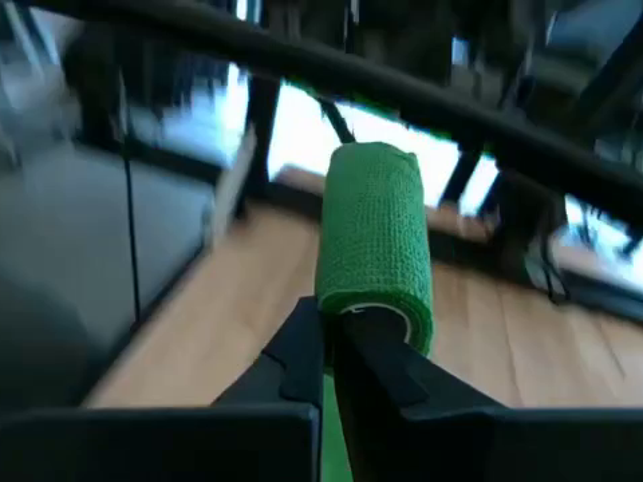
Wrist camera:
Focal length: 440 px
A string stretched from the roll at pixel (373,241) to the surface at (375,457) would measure 53 mm.
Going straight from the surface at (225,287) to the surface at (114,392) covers 162 mm.
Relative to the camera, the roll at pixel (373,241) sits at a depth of 109 mm.
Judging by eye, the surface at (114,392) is 334 mm from the camera.
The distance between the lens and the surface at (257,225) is 578 mm.
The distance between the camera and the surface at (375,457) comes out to 68 mm.
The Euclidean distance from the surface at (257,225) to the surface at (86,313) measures 241 mm.
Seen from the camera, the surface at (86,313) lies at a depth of 411 mm.
